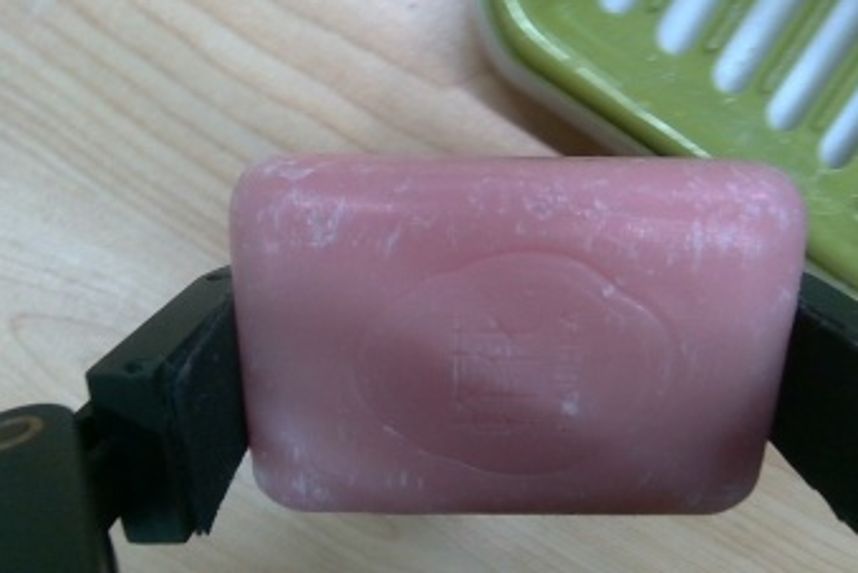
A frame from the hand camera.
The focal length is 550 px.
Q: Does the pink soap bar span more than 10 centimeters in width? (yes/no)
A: no
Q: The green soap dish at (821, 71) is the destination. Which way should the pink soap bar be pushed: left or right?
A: right
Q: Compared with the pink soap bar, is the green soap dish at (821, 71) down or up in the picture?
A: up
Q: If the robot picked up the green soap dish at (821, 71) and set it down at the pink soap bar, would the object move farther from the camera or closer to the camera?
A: closer
